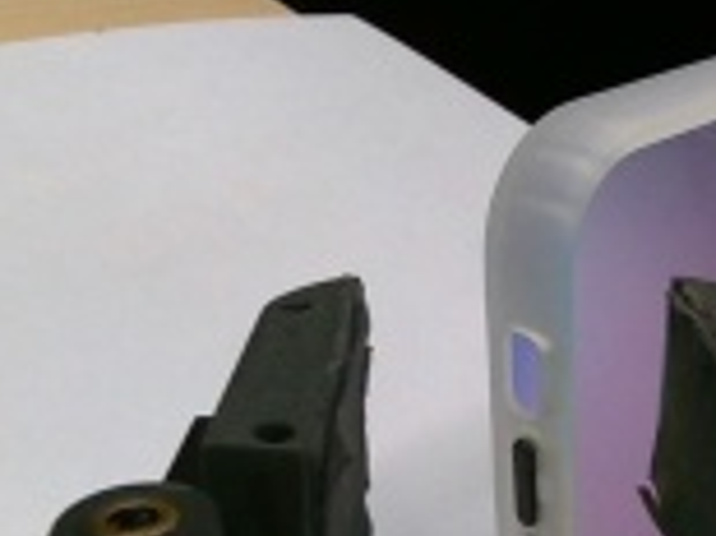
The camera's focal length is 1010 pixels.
[request] Which is nearest the camera out of the surface at (x=127, y=325) and the surface at (x=658, y=288)? Use a full sentence.
[reply] The nearer to the camera, of the surface at (x=127, y=325) and the surface at (x=658, y=288), is the surface at (x=658, y=288).
[request] Along the viewing direction, how far away is the surface at (x=565, y=270) in mm? Use a full sentence.
[reply] The surface at (x=565, y=270) lies at roughly 94 millimetres from the camera.
[request] Find the depth of the surface at (x=653, y=224). [mm] Use a full sentence.
[reply] The estimated depth of the surface at (x=653, y=224) from the camera is 125 millimetres.
[request] Find the depth of the surface at (x=53, y=385). [mm] Tell me briefly.
[reply] The surface at (x=53, y=385) sits 313 millimetres from the camera.
[request] Let me know the depth of the surface at (x=510, y=358). [mm] Use a full sentence.
[reply] From the lens, the surface at (x=510, y=358) is about 99 millimetres away.
[request] Depth of the surface at (x=528, y=265) from the viewer in mm? Use a full sentence.
[reply] Relative to the camera, the surface at (x=528, y=265) sits at a depth of 96 millimetres.
